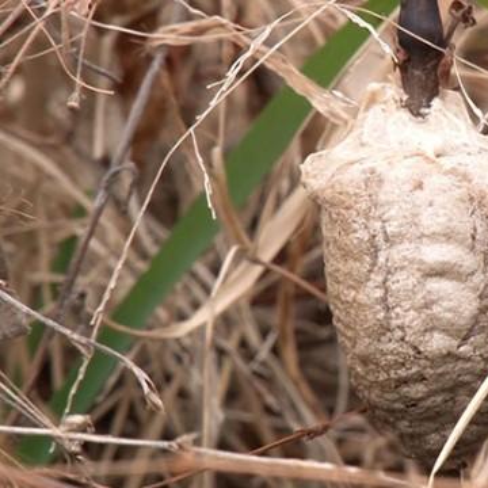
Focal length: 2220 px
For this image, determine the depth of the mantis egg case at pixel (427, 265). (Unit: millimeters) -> 193 millimeters
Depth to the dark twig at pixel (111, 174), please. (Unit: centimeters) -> 23.7 centimeters
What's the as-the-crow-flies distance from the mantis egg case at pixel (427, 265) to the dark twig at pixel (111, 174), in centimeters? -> 5.6 centimeters
